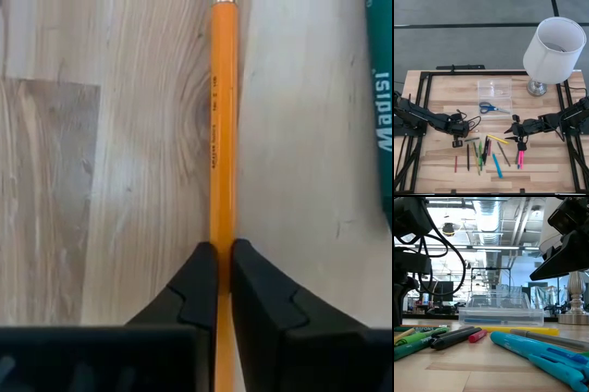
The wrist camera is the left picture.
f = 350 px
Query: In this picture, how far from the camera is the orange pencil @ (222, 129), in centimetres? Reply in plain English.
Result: The orange pencil @ (222, 129) appears at a camera distance of 10.4 centimetres.
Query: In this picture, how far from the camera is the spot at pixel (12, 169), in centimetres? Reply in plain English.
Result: The spot at pixel (12, 169) appears at a camera distance of 11.3 centimetres.
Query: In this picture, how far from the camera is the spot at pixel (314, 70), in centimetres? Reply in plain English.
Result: The spot at pixel (314, 70) appears at a camera distance of 10.4 centimetres.
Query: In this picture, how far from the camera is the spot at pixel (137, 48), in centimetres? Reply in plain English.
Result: The spot at pixel (137, 48) appears at a camera distance of 10.7 centimetres.
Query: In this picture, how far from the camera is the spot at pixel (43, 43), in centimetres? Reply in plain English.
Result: The spot at pixel (43, 43) appears at a camera distance of 10.9 centimetres.
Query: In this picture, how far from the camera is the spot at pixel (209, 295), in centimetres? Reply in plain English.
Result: The spot at pixel (209, 295) appears at a camera distance of 7.1 centimetres.
